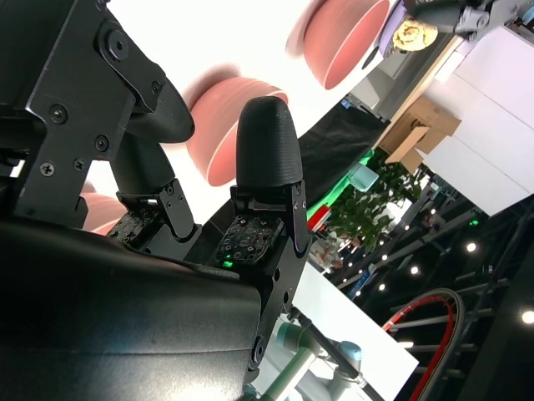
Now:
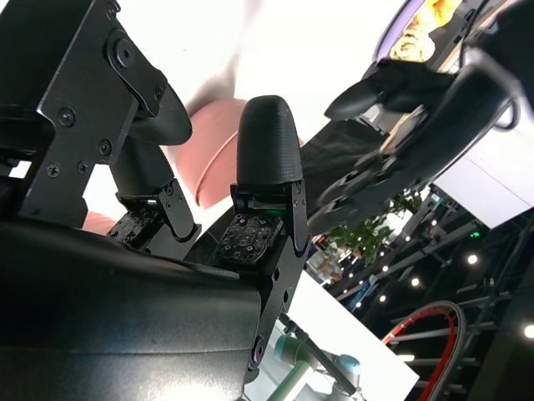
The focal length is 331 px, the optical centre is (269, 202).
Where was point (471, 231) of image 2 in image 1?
[470, 219]
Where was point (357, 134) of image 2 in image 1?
[358, 122]
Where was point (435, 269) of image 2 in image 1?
[434, 257]
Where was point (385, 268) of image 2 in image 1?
[385, 257]
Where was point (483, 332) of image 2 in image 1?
[481, 318]
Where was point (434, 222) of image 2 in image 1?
[433, 211]
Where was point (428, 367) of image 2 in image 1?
[427, 353]
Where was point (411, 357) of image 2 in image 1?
[410, 344]
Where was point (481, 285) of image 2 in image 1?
[480, 272]
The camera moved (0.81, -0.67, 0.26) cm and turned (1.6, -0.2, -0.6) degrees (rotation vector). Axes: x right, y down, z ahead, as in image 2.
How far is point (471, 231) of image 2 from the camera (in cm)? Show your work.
Same point in image 1: (470, 219)
Lens distortion: small
Without the rotation = (470, 219) rotated by (-1.6, 0.2, 0.6) degrees = (472, 230)
Disparity in x = 472 - 471 = 1 px, too small to triangulate
Estimated depth ≈ 499.9 cm
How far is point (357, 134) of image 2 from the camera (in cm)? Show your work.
Same point in image 1: (358, 122)
Lens distortion: small
Without the rotation = (358, 122) rotated by (-1.6, 0.2, 0.6) degrees = (359, 133)
Disparity in x = 359 - 357 = 2 px, too small to triangulate
Estimated depth ≈ 116.6 cm
